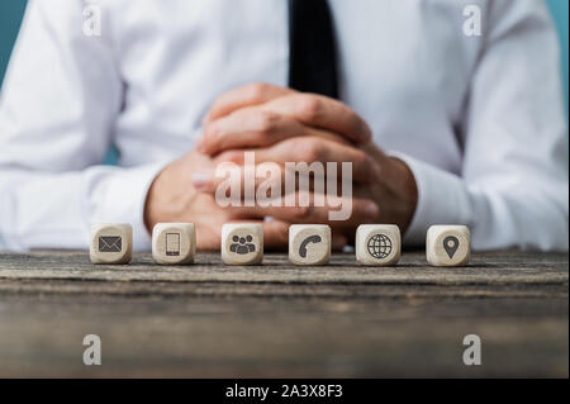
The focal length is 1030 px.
gripper opening for the location pin icon dice at [449, 245] - 0.8 inches
gripper opening for the globe icon dice at [378, 245] - 0.8 inches
object width the wooden cube at [174, 243] - 0.8 inches
measured depth of the wooden cube at [174, 243] - 18.3 inches
